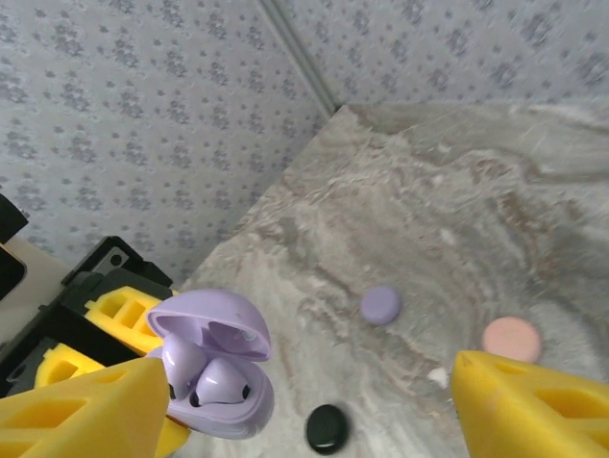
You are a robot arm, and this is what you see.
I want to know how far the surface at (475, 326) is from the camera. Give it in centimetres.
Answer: Approximately 39.0 centimetres
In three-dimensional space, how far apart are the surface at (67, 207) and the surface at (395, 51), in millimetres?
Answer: Approximately 651 millimetres
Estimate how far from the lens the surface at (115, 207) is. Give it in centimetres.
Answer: Approximately 70.9 centimetres
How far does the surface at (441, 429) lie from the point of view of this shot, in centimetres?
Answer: Approximately 34.7 centimetres
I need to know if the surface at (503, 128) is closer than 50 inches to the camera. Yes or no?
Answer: Yes
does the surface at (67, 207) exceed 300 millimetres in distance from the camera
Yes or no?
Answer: Yes
